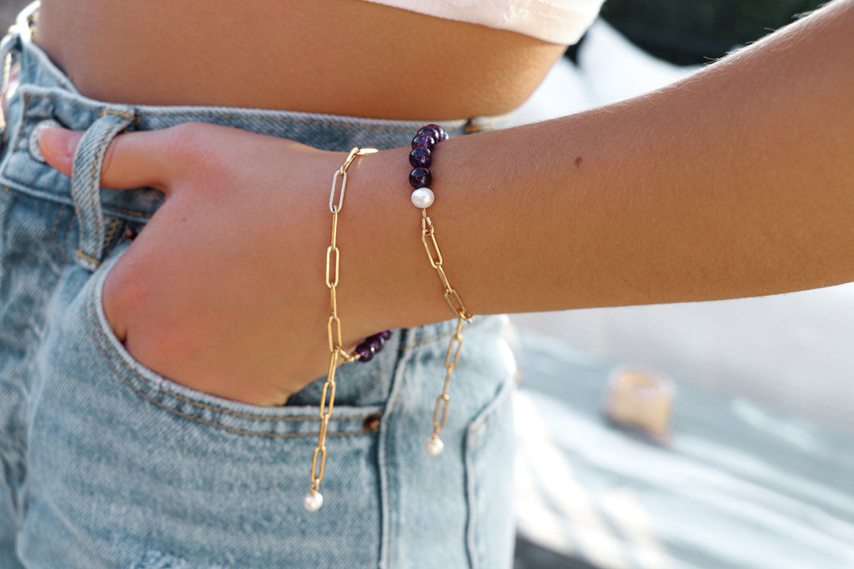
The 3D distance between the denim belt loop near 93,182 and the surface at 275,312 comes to 78 millimeters.
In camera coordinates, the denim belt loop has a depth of 279 millimeters.
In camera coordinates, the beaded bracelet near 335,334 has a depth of 258 millimeters.
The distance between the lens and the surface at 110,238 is 286 millimeters.
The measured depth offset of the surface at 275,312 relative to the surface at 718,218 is 44 millimeters.
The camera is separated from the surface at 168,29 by 283 millimeters.
